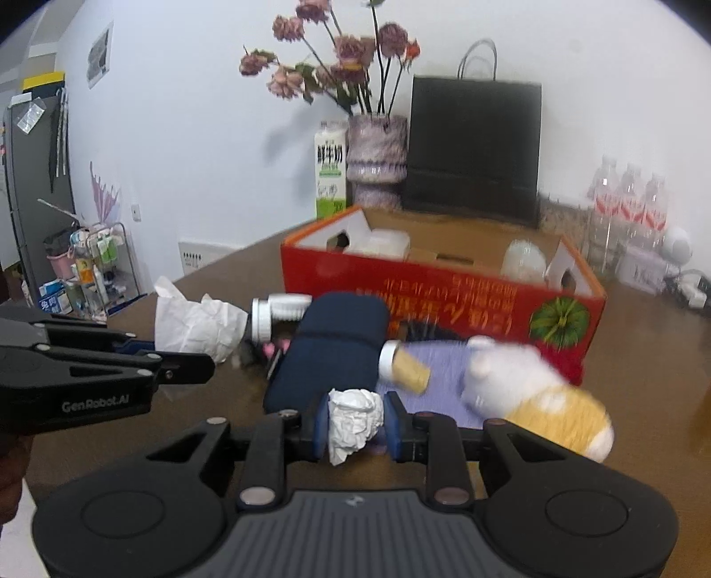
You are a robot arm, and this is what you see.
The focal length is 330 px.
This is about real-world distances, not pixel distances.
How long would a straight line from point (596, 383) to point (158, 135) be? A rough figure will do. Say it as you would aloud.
one thousand five hundred forty-five millimetres
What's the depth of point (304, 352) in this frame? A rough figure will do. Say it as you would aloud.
two hundred thirty-six millimetres
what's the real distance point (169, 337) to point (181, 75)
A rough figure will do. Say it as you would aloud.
one thousand two hundred sixty millimetres
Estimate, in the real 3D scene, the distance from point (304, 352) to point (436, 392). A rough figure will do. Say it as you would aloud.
one hundred three millimetres
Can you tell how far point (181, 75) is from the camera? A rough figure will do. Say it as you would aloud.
eight hundred forty-three millimetres
